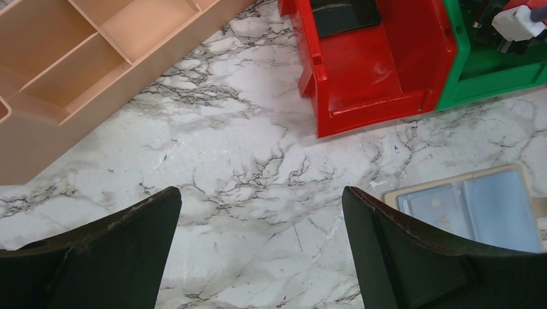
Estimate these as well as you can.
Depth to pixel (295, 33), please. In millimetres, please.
Maybe 295 mm.
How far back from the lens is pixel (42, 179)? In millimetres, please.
The depth is 274 mm.
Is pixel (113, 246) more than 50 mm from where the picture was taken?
yes
